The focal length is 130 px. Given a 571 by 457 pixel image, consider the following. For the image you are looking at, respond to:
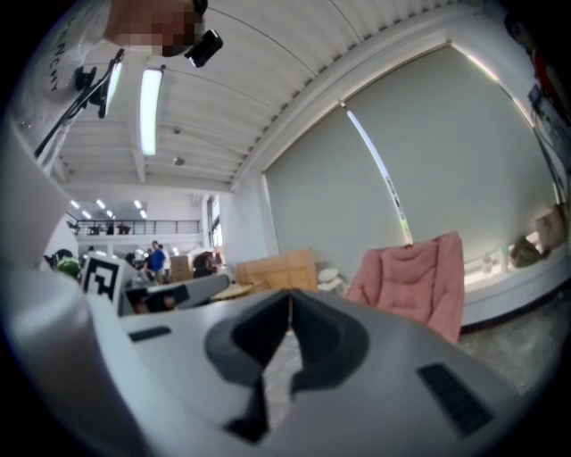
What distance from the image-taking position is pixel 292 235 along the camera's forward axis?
1.894 meters

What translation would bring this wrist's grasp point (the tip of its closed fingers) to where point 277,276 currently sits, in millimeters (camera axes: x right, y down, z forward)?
(-150, 632, 1629)

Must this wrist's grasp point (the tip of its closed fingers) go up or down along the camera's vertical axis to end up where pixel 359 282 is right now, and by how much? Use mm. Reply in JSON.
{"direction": "down", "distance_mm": 321}

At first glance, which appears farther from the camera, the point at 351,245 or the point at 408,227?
the point at 351,245

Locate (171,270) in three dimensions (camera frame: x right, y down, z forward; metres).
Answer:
(-2.463, 0.961, 2.222)

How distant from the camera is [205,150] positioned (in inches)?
75.03

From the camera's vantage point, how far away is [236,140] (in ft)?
6.354

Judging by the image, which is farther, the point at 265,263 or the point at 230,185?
the point at 230,185

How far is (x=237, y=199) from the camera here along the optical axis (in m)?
2.850

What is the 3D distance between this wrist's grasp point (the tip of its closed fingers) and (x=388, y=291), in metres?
0.890

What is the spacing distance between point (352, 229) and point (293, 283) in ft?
2.943

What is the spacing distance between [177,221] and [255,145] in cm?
337.8

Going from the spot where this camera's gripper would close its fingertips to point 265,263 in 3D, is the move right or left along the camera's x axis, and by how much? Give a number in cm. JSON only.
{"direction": "left", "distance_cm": 33.7}

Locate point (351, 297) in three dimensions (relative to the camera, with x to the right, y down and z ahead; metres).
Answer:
(0.380, 0.442, 0.719)

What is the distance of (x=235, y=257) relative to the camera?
297.3 cm

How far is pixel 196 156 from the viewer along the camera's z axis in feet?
6.401

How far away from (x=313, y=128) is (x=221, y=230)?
3189mm

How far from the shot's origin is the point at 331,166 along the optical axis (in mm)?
1431

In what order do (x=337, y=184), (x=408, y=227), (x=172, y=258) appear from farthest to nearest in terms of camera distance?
(x=172, y=258) > (x=337, y=184) > (x=408, y=227)

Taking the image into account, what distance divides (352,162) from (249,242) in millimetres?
2082

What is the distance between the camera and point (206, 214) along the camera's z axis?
12.319ft

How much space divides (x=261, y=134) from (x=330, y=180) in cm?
143.9

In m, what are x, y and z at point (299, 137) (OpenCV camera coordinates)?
(0.156, -1.296, 1.761)

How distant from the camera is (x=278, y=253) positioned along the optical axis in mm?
2122

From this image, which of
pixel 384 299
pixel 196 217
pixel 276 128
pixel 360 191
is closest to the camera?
pixel 384 299

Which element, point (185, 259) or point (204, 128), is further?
point (185, 259)

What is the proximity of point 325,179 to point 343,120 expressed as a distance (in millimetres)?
764
